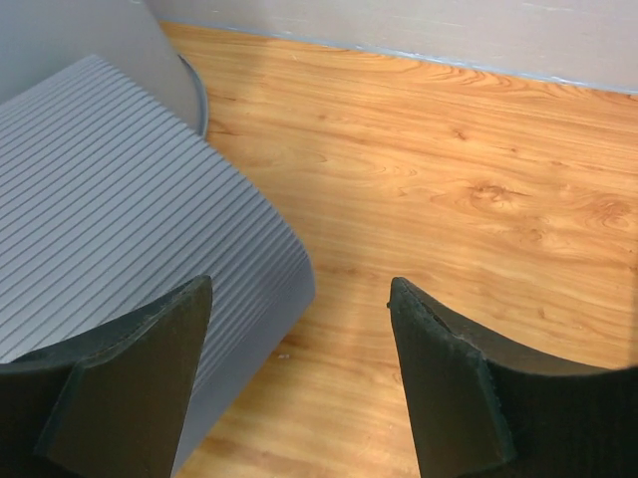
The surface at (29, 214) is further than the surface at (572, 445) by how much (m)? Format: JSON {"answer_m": 0.133}
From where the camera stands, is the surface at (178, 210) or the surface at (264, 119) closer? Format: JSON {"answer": "surface at (178, 210)"}
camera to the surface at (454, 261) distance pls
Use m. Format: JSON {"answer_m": 0.369}
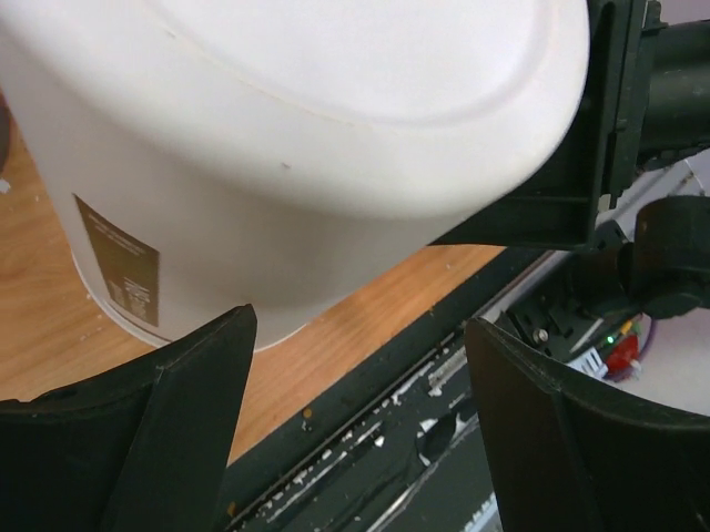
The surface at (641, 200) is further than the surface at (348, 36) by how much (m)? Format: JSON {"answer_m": 0.450}
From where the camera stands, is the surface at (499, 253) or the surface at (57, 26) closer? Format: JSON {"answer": "surface at (57, 26)"}
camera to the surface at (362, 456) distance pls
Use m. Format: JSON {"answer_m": 0.316}
